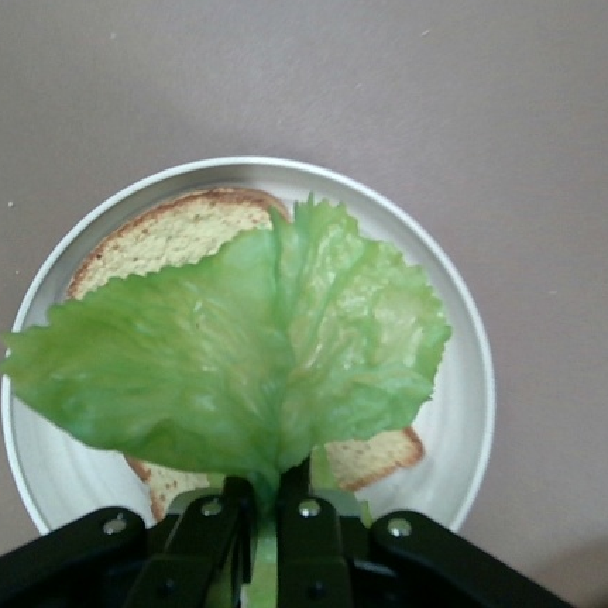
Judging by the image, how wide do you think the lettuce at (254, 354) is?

about 5.4 cm

